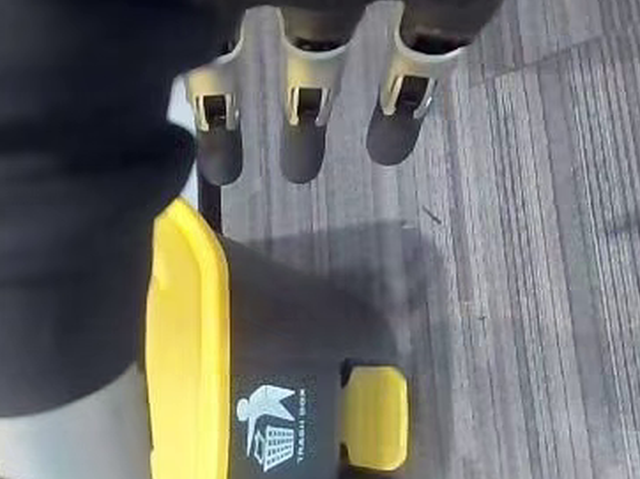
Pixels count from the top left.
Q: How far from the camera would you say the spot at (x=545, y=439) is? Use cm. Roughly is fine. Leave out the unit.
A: 59
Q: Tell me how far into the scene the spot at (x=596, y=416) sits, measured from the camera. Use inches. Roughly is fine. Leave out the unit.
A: 23
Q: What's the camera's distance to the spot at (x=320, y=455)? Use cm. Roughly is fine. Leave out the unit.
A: 53
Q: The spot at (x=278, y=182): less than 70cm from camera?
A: no
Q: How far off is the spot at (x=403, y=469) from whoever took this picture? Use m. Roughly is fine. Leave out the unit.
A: 0.64
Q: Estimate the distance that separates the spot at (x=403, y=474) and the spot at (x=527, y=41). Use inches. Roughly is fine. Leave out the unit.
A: 21
